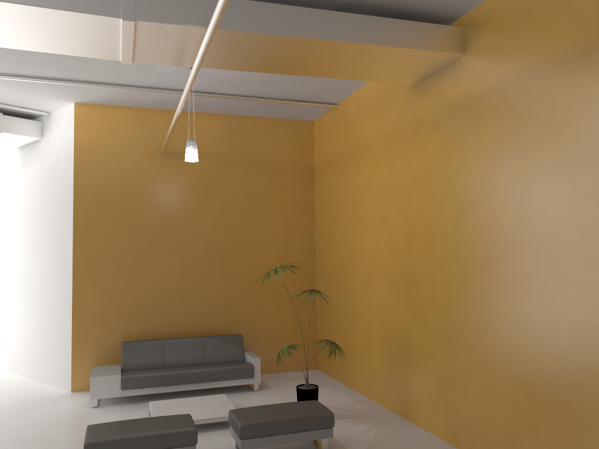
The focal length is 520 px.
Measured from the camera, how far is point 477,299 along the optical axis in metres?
5.14

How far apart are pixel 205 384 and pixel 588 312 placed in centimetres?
537

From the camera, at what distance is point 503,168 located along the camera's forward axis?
189 inches

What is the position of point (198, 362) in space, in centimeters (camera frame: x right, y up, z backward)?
(-158, -215, -807)

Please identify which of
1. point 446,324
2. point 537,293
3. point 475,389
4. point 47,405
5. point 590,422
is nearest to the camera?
point 590,422

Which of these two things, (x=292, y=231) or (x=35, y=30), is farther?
(x=292, y=231)

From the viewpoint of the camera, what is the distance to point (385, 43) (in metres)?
5.06

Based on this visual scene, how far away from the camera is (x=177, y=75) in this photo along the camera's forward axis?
23.0 feet

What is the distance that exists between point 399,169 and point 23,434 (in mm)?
5516

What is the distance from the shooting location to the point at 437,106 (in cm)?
581

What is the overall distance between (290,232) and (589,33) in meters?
6.02

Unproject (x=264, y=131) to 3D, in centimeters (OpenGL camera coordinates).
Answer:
(-62, 164, -919)

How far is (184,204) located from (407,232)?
157 inches

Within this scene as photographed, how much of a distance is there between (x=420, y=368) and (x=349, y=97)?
4.19 metres

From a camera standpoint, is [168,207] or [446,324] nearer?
[446,324]

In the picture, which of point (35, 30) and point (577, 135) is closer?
point (577, 135)

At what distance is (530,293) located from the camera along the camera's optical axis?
4.48m

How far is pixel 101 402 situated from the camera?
7353 mm

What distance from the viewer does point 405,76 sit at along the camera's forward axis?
5.97 meters

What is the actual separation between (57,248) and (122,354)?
209cm

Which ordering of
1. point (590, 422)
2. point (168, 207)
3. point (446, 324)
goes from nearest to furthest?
point (590, 422) → point (446, 324) → point (168, 207)

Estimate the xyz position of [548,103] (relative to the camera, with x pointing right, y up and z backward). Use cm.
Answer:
(207, 100, -431)

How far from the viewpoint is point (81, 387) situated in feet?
26.2
